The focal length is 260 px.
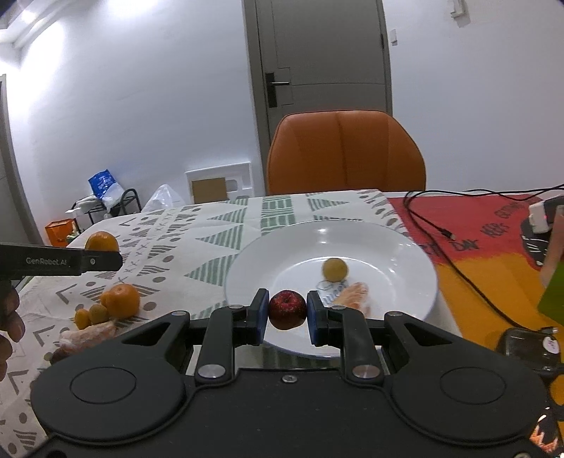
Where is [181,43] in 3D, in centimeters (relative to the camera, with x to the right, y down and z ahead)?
(-73.0, -126.8, 130.7)

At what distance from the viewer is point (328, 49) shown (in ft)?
4.447

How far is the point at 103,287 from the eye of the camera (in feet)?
0.975

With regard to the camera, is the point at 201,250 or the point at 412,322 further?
the point at 201,250

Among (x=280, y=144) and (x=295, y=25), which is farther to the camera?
(x=295, y=25)

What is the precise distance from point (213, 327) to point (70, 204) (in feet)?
8.797

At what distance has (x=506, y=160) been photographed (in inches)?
24.04

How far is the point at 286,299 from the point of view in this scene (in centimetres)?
12.4

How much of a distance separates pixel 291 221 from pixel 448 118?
98.0 cm

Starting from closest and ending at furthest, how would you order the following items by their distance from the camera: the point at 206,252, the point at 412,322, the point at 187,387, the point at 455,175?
1. the point at 187,387
2. the point at 412,322
3. the point at 206,252
4. the point at 455,175

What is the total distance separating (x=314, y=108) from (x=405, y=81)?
60.2cm

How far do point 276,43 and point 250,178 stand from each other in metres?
0.932

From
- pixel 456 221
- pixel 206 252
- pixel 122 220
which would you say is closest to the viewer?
pixel 206 252

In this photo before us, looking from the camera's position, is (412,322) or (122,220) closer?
(412,322)

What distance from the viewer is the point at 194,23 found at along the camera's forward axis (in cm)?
124.6

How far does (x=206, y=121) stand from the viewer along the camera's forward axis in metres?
1.583

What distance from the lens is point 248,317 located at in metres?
0.097

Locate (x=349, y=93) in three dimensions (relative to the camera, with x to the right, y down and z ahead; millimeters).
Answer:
(375, -893, 1486)

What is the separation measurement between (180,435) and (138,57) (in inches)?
82.67

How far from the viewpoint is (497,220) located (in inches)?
15.02

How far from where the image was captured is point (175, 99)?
1.497m

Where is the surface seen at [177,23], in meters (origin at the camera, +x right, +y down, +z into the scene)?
(-0.763, -1.420, 1.229)

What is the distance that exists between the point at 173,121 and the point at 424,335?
6.219 ft
